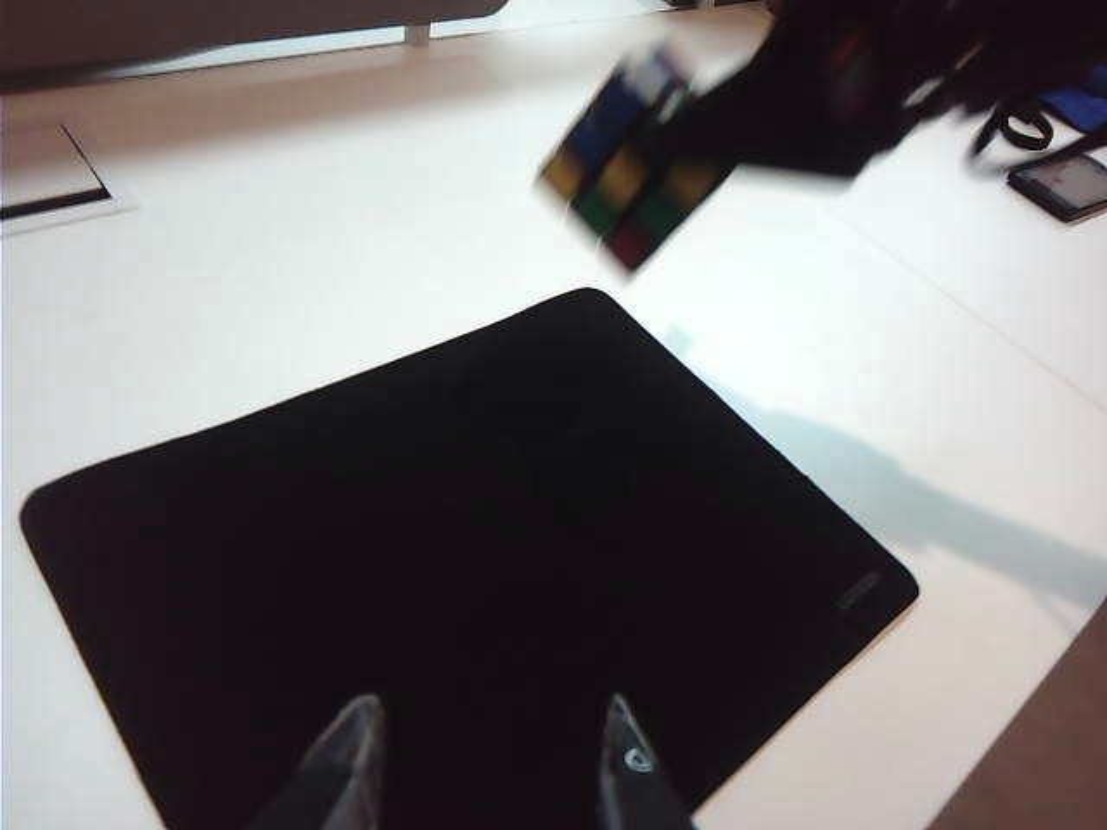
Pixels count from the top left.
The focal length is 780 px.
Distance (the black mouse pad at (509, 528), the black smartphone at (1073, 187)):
75.2cm
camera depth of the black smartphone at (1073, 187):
81.9cm
